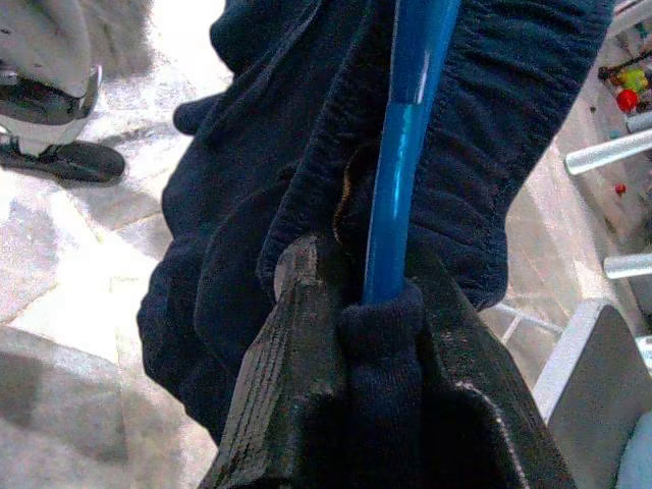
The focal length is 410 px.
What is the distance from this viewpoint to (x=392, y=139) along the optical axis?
0.214 feet

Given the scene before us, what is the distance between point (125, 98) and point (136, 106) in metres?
0.022

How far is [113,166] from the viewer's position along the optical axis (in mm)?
737

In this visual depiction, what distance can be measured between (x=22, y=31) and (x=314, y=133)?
1.169ft

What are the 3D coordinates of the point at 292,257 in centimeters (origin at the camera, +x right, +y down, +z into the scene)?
(-0.6, 0.3, 8.0)

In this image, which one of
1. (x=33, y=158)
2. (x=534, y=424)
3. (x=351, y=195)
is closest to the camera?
(x=534, y=424)

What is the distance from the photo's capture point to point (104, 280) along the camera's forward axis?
0.707 metres

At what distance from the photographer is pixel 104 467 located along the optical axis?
0.655 meters

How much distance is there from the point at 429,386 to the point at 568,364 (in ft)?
2.496

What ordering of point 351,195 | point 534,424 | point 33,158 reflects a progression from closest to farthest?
point 534,424 < point 351,195 < point 33,158

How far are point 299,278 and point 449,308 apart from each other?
0.082 feet

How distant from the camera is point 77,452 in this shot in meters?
0.642

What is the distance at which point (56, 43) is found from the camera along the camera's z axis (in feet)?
1.181

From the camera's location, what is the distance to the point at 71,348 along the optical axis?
664 millimetres

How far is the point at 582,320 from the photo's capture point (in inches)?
29.32

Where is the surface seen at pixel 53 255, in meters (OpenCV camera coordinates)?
(-0.445, 0.021, 0.677)

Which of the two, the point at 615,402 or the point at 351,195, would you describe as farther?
the point at 615,402

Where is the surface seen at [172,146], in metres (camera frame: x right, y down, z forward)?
(-0.297, -0.187, 0.806)

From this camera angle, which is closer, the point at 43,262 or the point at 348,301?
the point at 348,301

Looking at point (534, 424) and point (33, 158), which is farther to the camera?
point (33, 158)

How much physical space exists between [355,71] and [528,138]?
0.158 feet

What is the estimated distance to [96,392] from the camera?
0.668m

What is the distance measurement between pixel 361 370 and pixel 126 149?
817mm
